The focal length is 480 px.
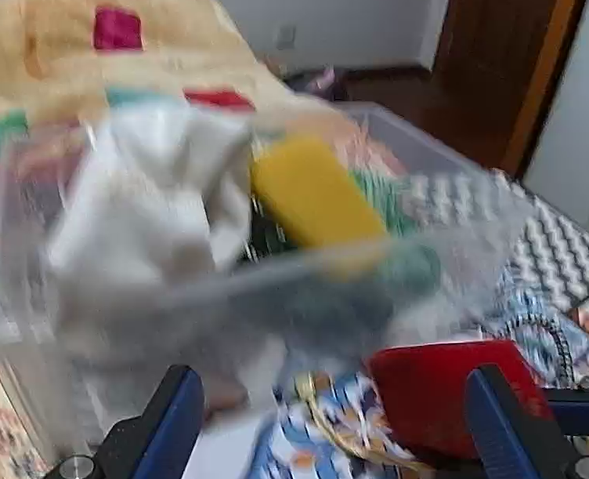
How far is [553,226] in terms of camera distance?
0.388 m

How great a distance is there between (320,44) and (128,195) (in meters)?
2.033

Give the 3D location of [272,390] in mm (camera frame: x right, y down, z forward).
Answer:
(-10, 69, 212)

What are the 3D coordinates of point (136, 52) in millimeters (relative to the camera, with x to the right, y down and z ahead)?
(-255, -296, 697)

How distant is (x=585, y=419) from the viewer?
147mm

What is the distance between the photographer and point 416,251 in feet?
0.647

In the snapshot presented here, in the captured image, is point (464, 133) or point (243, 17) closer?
point (243, 17)

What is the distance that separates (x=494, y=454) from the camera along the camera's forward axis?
8.8 cm

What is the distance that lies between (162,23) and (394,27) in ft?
5.533

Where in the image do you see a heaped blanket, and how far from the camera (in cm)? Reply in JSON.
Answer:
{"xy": [37, 56], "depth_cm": 62.0}

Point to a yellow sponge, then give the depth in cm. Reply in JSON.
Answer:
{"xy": [316, 203], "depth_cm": 19.8}

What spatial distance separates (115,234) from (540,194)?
58.54 inches

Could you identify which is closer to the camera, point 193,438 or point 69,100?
point 193,438

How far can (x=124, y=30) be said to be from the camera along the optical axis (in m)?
0.703

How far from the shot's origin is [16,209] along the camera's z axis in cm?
21.3

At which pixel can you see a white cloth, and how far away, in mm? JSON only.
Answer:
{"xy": [154, 207], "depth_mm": 147}

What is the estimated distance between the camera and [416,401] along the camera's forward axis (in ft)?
0.557

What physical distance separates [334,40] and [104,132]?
2.051 m

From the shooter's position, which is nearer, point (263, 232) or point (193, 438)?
point (193, 438)

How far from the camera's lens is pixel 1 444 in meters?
0.165
